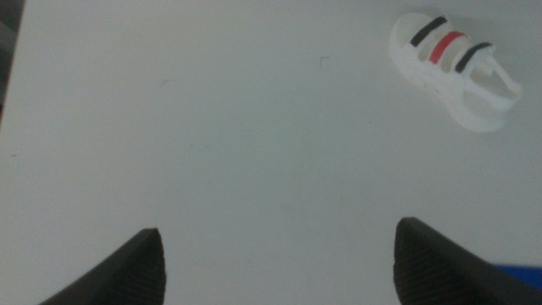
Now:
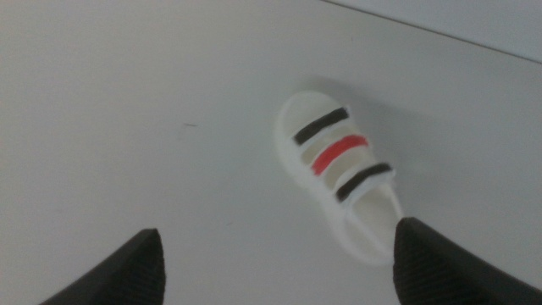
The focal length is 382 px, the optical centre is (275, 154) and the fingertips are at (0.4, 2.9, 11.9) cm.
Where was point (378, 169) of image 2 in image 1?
[482, 45]
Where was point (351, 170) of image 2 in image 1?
[461, 52]
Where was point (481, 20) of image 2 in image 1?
out of view
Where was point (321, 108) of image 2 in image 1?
[424, 20]
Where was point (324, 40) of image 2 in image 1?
out of view
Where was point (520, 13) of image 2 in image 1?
out of view
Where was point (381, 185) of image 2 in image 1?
[487, 57]
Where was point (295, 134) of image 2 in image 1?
[410, 40]
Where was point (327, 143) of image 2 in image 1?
[437, 40]
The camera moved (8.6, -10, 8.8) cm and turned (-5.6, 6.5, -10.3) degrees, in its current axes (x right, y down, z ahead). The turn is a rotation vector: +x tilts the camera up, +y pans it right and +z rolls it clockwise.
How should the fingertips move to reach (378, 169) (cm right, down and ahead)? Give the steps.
Same point in image 1: (482, 45)
Lens distortion: small
With the camera's turn undone = (482, 45) rotated by (5.6, -6.5, 10.3) degrees = (452, 45)
Disparity in y = 45 - 169 = -124 px
Pixels from centre = 45 - 154 = -109 px
Depth = (focal length * move down - pixels from centre * move ahead) / disparity = (382 * (-10) - (-109) * 8.8) / (-124) = (-3820 - (-959.2)) / (-124) = -2860.8 / (-124) = 23.1 cm
Right of the camera = (x - centre x) * depth / focal length = (378 - 275) * 23.1 / 382 = 6.2 cm
Down from the camera = (y - centre y) * depth / focal length = (169 - 154) * 23.1 / 382 = 0.9 cm
Offset = (right, down, depth) - fingertips = (6.2, 0.9, 23.1) - (0.4, 2.9, 11.9) = (5.8, -2.0, 11.2) cm
Would the fingertips close on that exact spot? no
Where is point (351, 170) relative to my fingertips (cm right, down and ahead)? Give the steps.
Same point in image 1: (461, 52)
Lens distortion: small
With the camera's turn undone = (461, 52) rotated by (5.6, -6.5, 10.3) degrees = (432, 48)
Disparity in y = 48 - 170 = -122 px
Pixels from centre = 48 - 154 = -106 px
Depth = (focal length * move down - pixels from centre * move ahead) / disparity = (382 * (-10) - (-106) * 8.8) / (-122) = (-3820 - (-932.8)) / (-122) = -2887.2 / (-122) = 23.7 cm
Right of the camera = (x - centre x) * depth / focal length = (351 - 275) * 23.7 / 382 = 4.7 cm
Down from the camera = (y - centre y) * depth / focal length = (170 - 154) * 23.7 / 382 = 1.0 cm
Offset = (right, down, depth) - fingertips = (4.7, 1.0, 23.7) - (0.4, 2.9, 11.9) = (4.3, -1.9, 11.8) cm
Would the fingertips close on that exact spot? no
